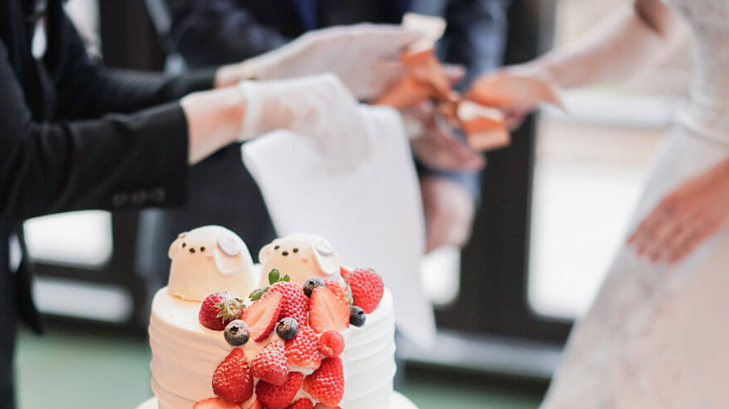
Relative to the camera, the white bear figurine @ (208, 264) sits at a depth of 1.27m.
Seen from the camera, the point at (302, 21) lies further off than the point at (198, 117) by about 0.57m.
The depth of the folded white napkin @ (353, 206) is 1.70m.
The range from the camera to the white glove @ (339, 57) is 1.75m.
